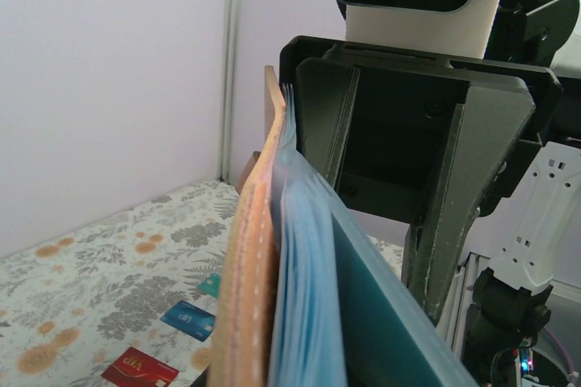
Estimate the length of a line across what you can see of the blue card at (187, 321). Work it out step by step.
True size ~ 4.7 cm
Edges: (182, 332), (195, 306)
Apparent size = sqrt((195 - 182)**2 + (332 - 306)**2) = 29 px
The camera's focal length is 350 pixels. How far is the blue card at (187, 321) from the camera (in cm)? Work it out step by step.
Distance = focal length * true size / apparent size = 350 * 4.7 / 29 = 56.7 cm
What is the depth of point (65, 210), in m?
0.715
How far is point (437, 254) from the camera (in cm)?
8.7
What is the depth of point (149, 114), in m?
0.825
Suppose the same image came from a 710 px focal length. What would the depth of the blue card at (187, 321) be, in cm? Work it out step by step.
Distance = focal length * true size / apparent size = 710 * 4.7 / 29 = 115.1 cm
